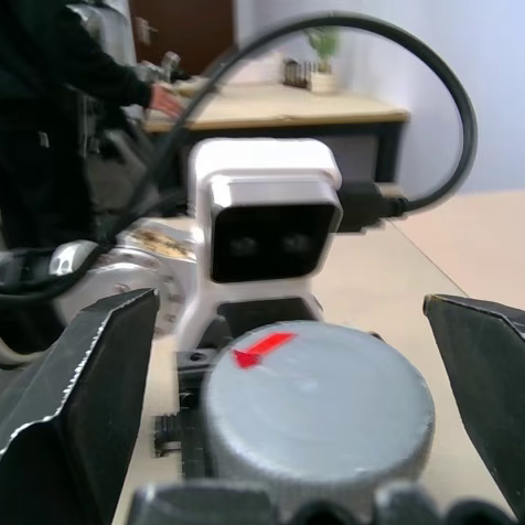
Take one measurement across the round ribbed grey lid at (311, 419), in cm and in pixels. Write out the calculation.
Physical span ≈ 4.6 cm
Edge pixels: (206, 417), (432, 423)
Span in pixels = sqrt((432 - 206)^2 + (423 - 417)^2) = 226 px
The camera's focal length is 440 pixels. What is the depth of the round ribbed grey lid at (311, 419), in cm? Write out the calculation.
Depth = focal length * physical span / span in pixels = 440 * 4.6 / 226 = 9.0 cm
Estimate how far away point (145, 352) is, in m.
0.089
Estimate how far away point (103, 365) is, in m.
0.069
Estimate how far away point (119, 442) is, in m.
0.074
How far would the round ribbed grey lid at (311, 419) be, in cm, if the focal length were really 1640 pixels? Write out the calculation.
Depth = focal length * physical span / span in pixels = 1640 * 4.6 / 226 = 33.4 cm
